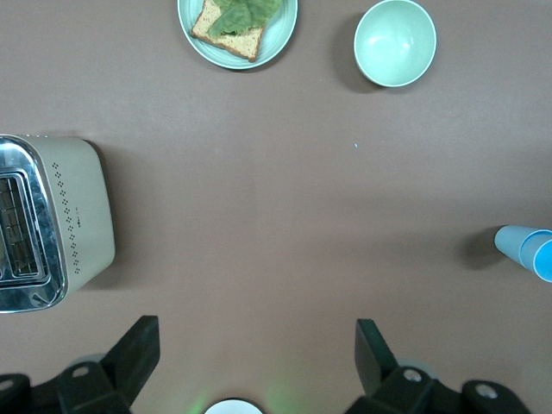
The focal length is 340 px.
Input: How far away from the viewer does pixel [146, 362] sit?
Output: 13.6 cm
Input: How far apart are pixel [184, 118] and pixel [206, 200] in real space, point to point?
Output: 15.4 cm
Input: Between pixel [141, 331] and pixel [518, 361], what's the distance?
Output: 86.4 cm
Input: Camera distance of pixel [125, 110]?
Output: 59.7 cm
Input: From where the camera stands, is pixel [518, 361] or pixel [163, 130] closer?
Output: pixel [163, 130]
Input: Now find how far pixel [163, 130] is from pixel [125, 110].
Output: 7.5 cm
